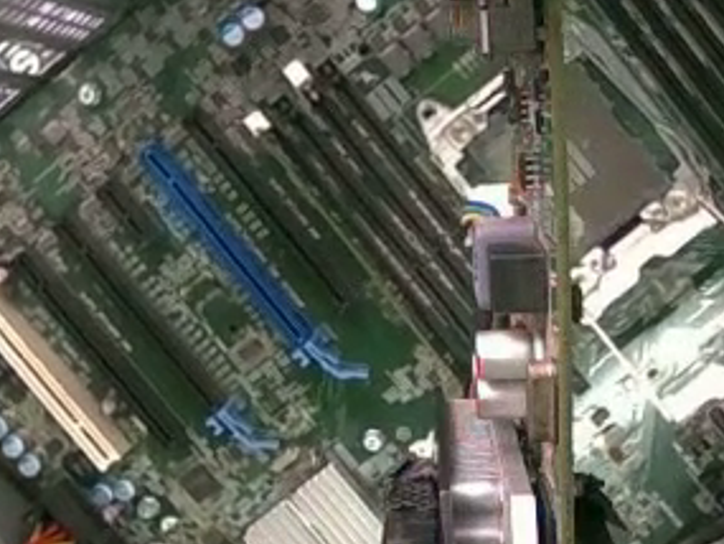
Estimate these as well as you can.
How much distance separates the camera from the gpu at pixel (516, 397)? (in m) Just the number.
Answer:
0.140
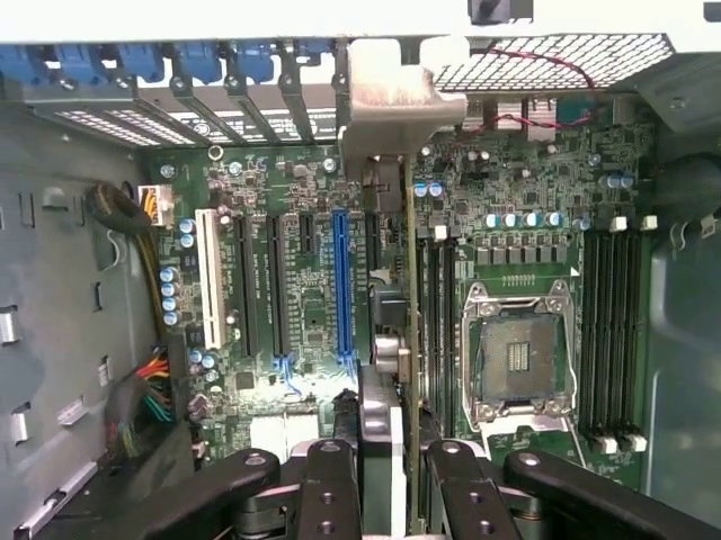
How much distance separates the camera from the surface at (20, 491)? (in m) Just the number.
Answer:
0.164
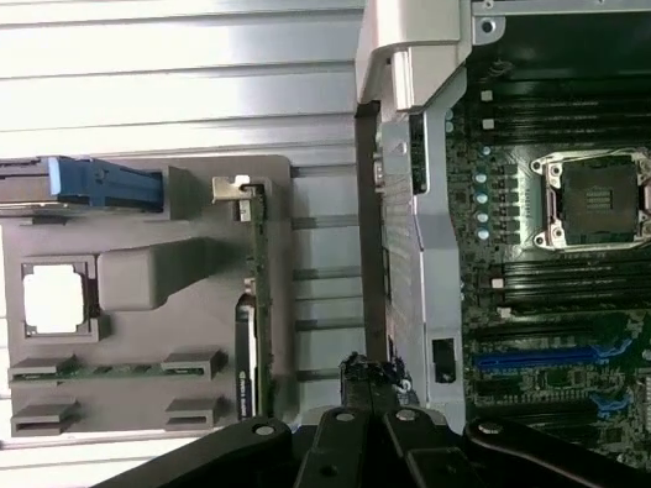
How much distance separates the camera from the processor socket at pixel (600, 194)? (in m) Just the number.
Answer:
0.353
